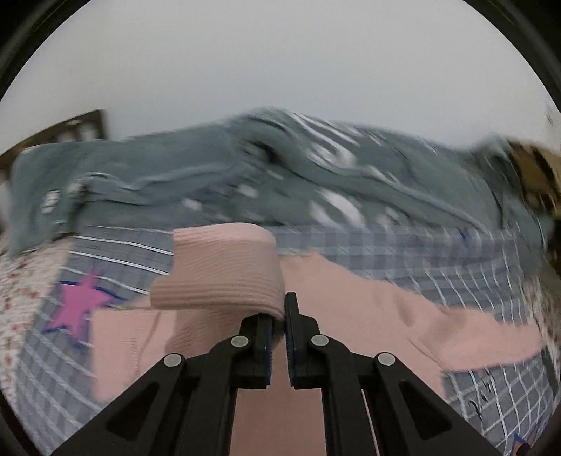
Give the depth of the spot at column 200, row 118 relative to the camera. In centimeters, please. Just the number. 67.9
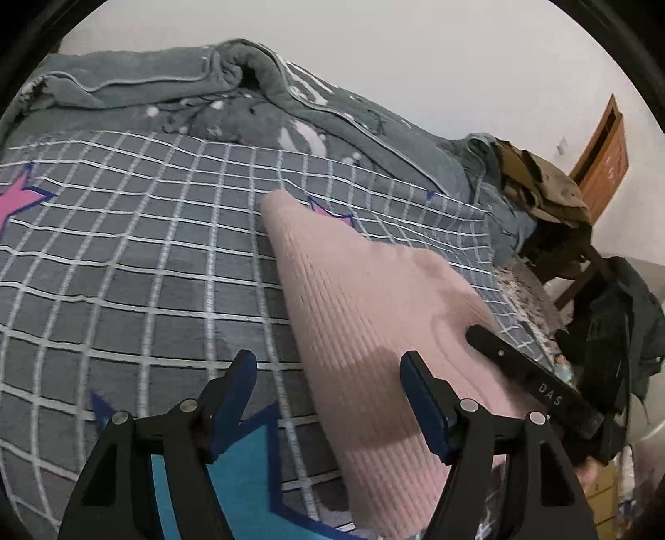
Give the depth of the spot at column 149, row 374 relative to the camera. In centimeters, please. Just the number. 11.6
